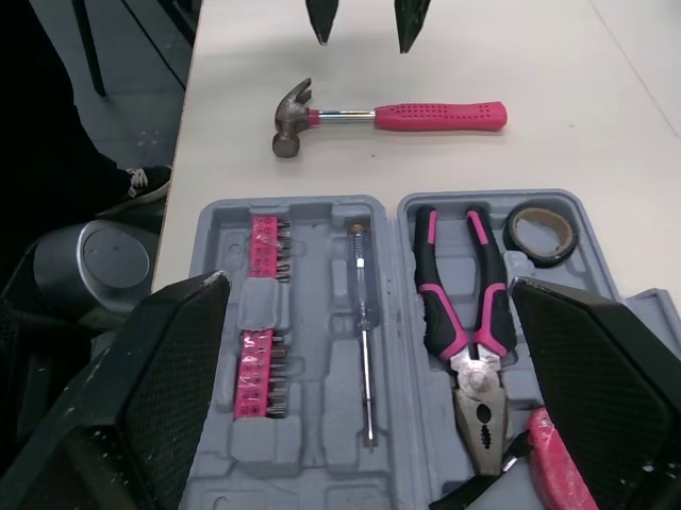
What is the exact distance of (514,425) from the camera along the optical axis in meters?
0.213

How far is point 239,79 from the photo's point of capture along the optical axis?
14.42 inches

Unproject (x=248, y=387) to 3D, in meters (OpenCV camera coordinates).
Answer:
(-0.048, 0.066, 0.213)

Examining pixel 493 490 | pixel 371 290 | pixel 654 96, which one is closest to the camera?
pixel 493 490

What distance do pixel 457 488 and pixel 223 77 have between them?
0.360 m

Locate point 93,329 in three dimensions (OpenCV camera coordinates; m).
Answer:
(-0.210, 0.060, 0.348)

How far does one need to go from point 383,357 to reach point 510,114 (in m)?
0.236

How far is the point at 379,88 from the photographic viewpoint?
35.4cm

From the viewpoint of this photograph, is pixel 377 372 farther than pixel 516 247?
No

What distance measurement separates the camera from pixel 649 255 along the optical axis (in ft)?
0.878

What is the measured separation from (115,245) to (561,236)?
0.341 meters

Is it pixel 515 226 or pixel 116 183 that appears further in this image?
pixel 116 183

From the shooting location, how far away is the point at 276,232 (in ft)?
0.855

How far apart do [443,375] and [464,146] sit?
0.185 metres

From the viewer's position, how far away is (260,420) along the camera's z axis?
0.204 m

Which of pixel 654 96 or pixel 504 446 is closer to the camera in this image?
pixel 504 446

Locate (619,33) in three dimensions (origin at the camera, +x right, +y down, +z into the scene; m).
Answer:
(0.265, -0.215, 0.391)

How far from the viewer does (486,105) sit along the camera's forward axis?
0.320 meters

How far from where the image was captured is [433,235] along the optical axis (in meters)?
0.255

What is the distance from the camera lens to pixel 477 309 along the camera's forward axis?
24.6 centimetres

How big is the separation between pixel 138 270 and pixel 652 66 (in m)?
0.488

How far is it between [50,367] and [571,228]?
35.4cm

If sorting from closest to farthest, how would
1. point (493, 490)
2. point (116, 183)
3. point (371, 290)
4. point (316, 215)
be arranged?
point (493, 490)
point (371, 290)
point (316, 215)
point (116, 183)
